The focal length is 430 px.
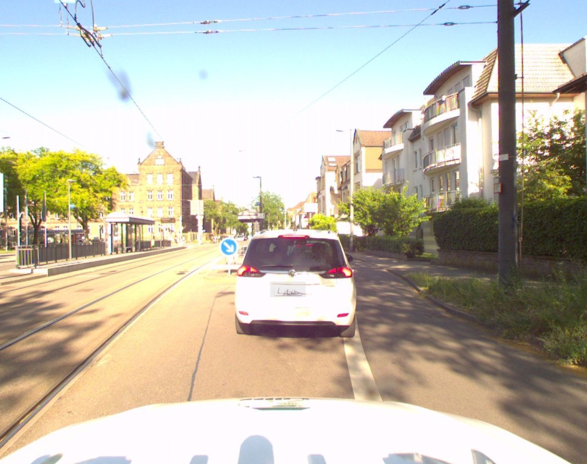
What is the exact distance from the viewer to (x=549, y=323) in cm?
604

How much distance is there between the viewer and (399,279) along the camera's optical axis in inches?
589

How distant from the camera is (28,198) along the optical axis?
50057 mm

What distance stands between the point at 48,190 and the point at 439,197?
1819 inches

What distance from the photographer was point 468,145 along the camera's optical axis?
2535 centimetres

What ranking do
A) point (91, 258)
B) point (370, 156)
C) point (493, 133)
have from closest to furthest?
1. point (493, 133)
2. point (91, 258)
3. point (370, 156)

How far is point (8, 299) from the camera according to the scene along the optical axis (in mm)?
10911

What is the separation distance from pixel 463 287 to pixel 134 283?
10.5 m

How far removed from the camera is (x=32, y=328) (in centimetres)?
736

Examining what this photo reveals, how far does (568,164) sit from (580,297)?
48.8 feet

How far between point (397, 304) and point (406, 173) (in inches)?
1068

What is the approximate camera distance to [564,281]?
6799 millimetres

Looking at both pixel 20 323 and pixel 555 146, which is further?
pixel 555 146

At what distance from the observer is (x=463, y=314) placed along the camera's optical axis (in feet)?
27.8

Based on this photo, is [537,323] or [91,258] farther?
[91,258]

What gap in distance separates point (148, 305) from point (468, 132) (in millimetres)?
21700

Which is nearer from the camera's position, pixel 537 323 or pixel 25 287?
pixel 537 323

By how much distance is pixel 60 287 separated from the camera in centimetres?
1345

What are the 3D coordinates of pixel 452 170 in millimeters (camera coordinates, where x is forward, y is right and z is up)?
(27366, 9680, 3706)

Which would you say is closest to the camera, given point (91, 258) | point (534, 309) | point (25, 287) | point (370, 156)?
point (534, 309)

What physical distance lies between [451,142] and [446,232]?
10878 millimetres

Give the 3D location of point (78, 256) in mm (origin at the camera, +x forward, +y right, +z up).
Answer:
(25772, -13181, -1496)

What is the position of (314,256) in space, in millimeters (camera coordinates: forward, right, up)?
(6129, 278, -341)
